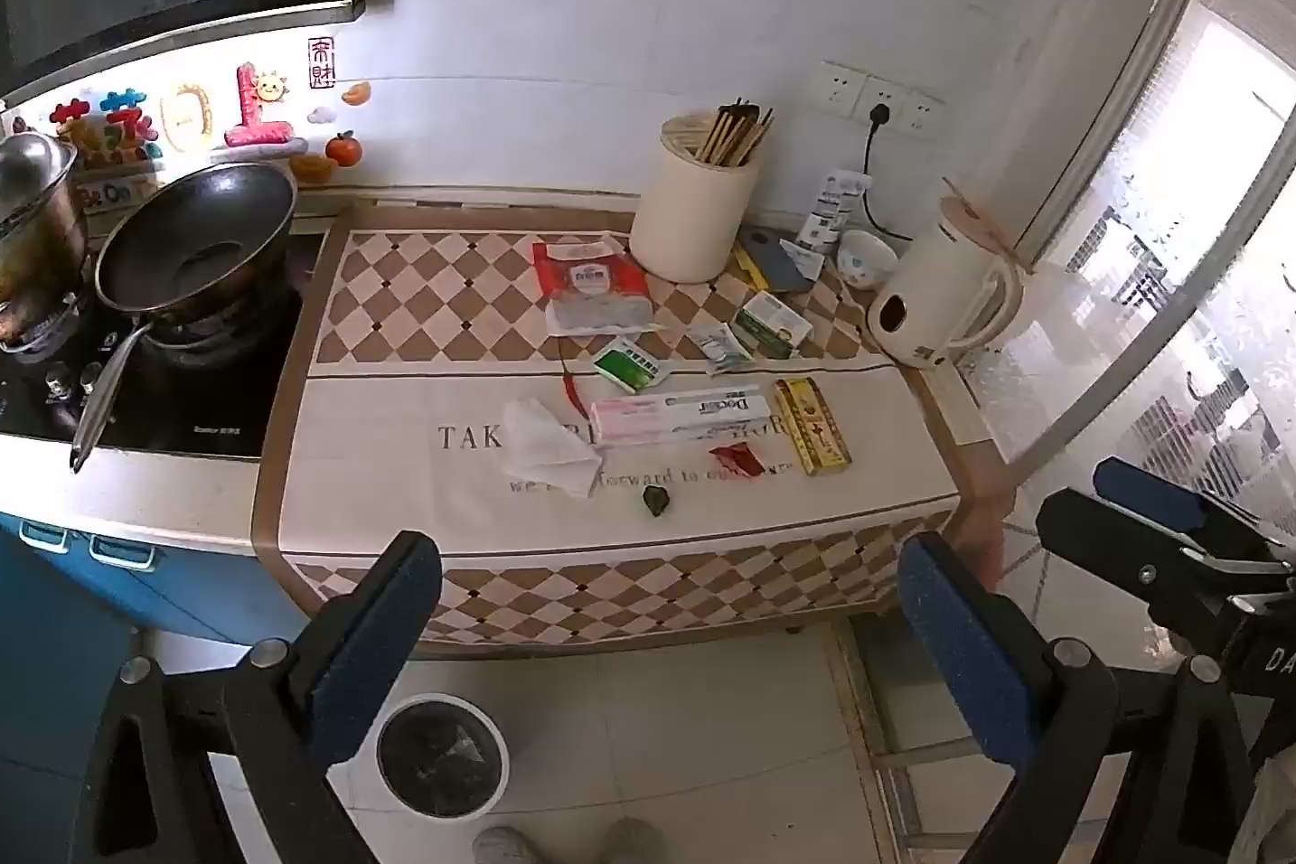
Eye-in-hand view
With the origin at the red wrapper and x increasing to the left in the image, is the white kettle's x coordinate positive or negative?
negative
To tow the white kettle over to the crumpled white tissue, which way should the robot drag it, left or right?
left
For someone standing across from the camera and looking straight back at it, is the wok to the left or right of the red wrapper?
right
